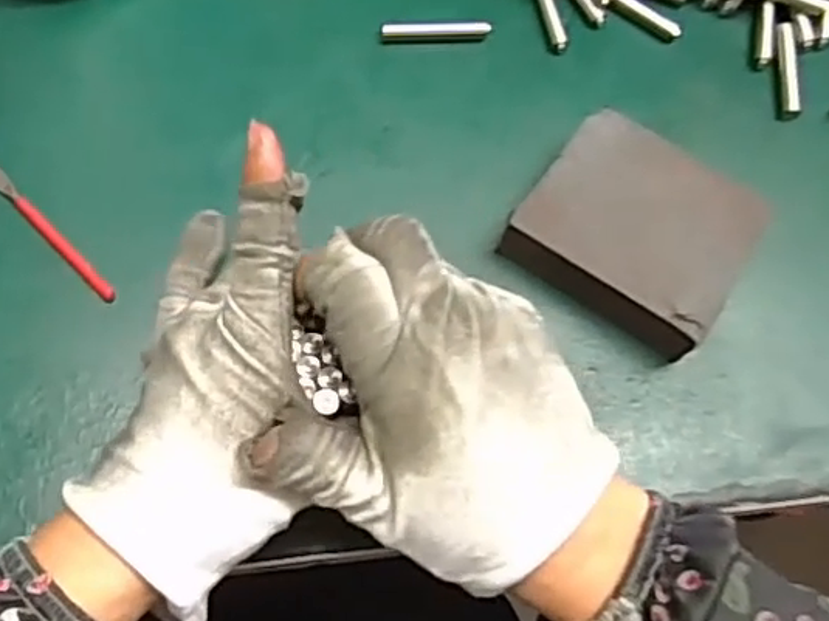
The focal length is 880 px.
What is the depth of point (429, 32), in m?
0.390
